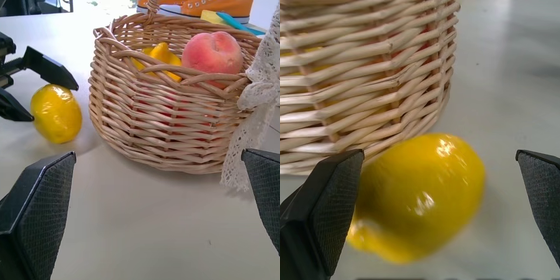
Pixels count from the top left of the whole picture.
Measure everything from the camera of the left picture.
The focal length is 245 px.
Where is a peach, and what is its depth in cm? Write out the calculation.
Position in the image: (212, 52)
Edge pixels: (183, 50), (241, 53)
Size in pixels = √((241 − 183)² + (53 − 50)²) = 58 px
True size ≈ 6.3 cm
Depth = focal length × true size / size in pixels = 245 × 6.3 / 58 = 26.6 cm
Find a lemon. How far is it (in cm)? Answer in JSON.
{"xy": [56, 112], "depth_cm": 24.6}
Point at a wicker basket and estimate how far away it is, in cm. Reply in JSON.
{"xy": [171, 118], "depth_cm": 19.7}
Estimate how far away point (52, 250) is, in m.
0.074
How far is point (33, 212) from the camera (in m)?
0.064
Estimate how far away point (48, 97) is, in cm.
24.9
